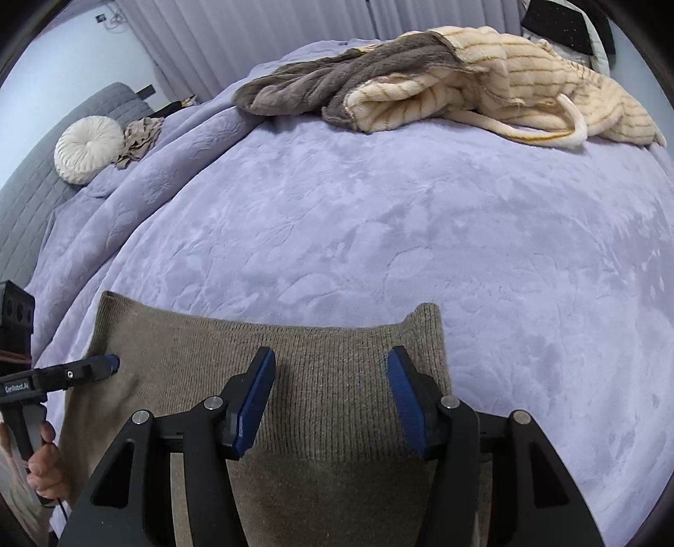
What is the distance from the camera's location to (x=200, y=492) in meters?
0.041

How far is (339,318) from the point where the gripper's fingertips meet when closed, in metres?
0.026

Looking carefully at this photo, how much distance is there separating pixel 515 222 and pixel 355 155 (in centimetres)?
15.7

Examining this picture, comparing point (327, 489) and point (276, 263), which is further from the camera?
point (276, 263)

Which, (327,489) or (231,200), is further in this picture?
(231,200)

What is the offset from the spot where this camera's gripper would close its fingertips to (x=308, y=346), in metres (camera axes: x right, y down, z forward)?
(-0.013, -0.004, 0.011)

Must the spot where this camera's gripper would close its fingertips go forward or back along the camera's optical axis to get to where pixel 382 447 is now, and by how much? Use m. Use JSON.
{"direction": "back", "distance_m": 0.027}

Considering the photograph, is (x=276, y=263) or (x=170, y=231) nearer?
(x=276, y=263)

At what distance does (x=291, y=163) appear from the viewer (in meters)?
0.258

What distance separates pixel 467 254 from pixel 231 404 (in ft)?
0.459

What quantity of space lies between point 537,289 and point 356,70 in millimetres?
277

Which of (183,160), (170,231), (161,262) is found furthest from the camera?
(183,160)

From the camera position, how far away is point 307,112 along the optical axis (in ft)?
1.074

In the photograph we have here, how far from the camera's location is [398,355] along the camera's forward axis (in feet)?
0.339

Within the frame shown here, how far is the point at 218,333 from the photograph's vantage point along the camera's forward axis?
0.163 metres

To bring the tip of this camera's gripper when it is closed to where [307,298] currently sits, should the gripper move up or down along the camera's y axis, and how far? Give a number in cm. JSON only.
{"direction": "up", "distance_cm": 3.0}

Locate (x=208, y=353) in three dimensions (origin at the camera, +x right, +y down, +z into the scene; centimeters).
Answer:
(-8.2, 4.5, 15.7)

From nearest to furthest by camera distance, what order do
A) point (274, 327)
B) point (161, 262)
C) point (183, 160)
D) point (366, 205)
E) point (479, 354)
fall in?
1. point (479, 354)
2. point (274, 327)
3. point (366, 205)
4. point (161, 262)
5. point (183, 160)

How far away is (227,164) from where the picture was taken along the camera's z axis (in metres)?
0.314

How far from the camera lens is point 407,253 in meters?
0.150

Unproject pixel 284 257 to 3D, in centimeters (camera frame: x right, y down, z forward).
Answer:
(-3.3, -2.1, 18.4)

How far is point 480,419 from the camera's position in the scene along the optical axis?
2.70 inches

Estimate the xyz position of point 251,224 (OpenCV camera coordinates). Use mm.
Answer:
(-70, -56, 218)

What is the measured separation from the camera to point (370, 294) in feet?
0.482

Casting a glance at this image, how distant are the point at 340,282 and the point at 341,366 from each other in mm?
52

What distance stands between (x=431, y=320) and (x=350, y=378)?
4.9 centimetres

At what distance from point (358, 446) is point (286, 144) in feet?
1.074
